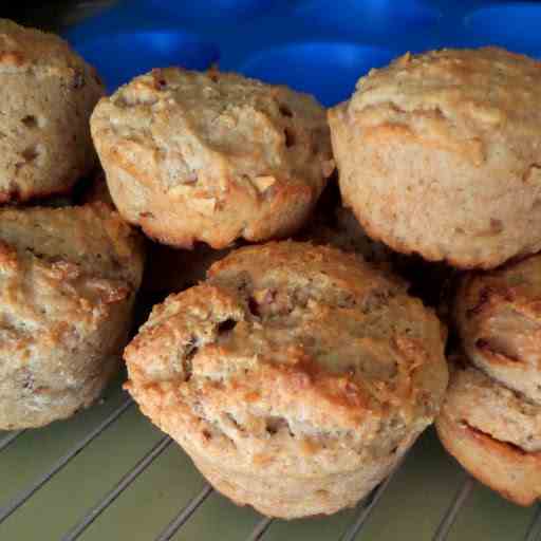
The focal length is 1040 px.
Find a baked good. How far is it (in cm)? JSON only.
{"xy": [290, 374], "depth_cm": 22.9}
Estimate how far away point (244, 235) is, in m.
0.267
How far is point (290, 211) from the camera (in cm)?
26.7
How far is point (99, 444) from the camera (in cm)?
29.0
